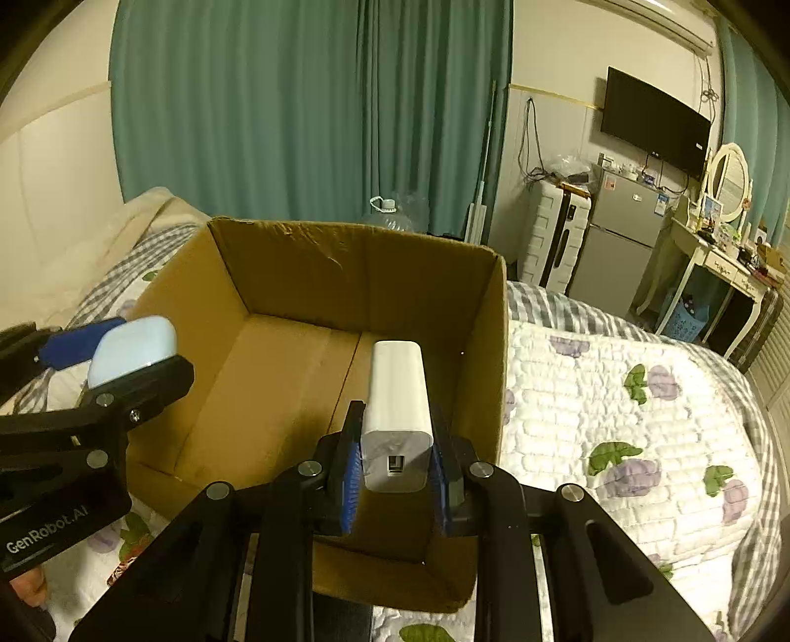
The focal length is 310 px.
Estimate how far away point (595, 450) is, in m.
0.19
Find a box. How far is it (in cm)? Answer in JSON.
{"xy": [345, 266], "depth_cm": 20.6}
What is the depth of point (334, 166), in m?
1.61
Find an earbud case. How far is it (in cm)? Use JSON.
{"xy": [133, 348], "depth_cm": 9.5}
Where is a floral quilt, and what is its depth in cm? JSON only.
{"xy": [616, 410], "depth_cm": 21.3}
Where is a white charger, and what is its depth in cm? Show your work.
Position in the image: (397, 404)
Edge pixels: (363, 417), (430, 417)
Size in pixels = 430 − 363 = 67 px
Real size ≈ 2.1 cm
Depth = focal length × real size / size in pixels = 310 × 2.1 / 67 = 9.7 cm
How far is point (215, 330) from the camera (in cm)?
22.8
